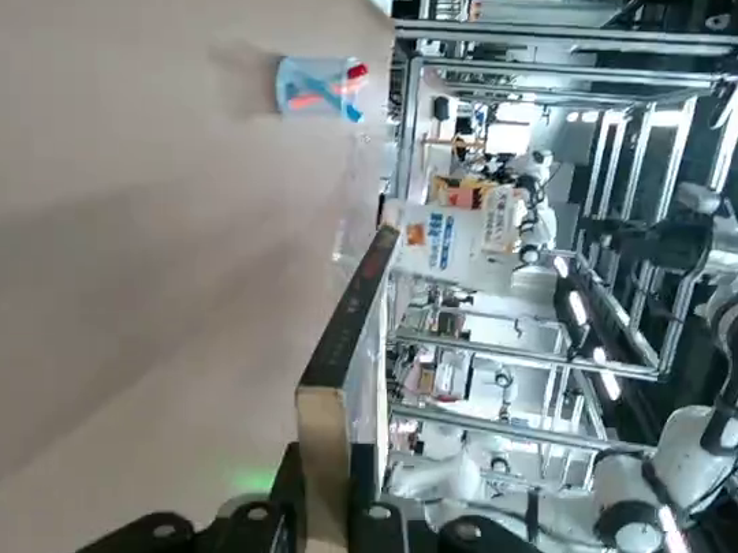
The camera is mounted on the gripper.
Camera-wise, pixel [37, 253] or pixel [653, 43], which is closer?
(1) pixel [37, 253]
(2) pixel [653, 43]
1
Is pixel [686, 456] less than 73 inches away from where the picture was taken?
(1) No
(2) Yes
2
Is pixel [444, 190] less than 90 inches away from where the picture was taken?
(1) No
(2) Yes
2
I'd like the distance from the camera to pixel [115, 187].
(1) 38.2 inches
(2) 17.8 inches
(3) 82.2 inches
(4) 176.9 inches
2
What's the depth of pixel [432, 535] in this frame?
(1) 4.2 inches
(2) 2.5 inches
1
